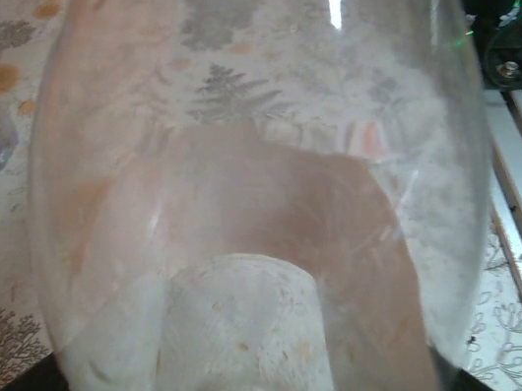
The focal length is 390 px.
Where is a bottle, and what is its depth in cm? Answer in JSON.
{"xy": [280, 135], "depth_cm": 27.3}
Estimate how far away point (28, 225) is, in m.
0.252
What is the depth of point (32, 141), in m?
0.295
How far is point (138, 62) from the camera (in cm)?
32.3
